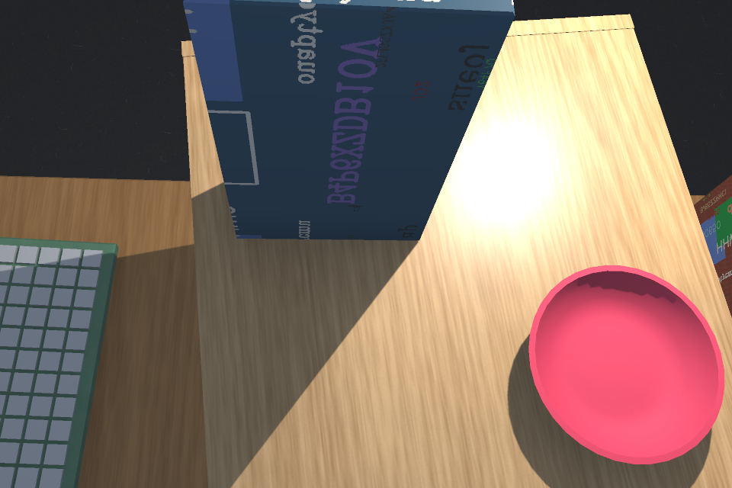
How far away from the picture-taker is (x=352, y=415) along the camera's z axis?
1.070ft

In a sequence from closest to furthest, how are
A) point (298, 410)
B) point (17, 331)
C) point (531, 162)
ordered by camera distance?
point (298, 410), point (531, 162), point (17, 331)

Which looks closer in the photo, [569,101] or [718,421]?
[718,421]

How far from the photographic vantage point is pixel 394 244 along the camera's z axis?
36.0cm

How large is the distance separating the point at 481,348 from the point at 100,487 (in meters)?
0.39

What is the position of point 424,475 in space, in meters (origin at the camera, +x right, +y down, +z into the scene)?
(0.027, 0.106, 0.319)

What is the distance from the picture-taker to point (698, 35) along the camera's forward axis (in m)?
1.69

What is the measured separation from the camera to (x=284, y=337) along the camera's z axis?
13.27 inches

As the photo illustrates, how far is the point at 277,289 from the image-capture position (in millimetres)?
346

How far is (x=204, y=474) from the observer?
0.59 m

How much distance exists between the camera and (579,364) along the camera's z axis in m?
0.34

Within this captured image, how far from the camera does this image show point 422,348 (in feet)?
1.12

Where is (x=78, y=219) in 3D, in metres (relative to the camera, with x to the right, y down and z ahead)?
(-0.273, -0.023, 0.661)

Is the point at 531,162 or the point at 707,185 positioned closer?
the point at 531,162

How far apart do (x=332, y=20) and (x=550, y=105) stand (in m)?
0.23

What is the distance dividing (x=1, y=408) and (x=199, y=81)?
363 millimetres

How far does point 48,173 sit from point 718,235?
124.5cm
